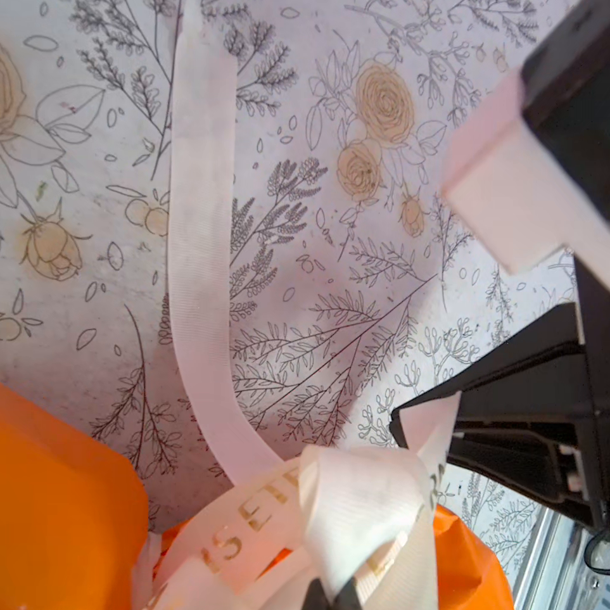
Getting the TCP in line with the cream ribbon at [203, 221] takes 5.2 centimetres to the left and 5.5 centimetres up.
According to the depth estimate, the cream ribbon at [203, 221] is 17.9 centimetres from the camera.
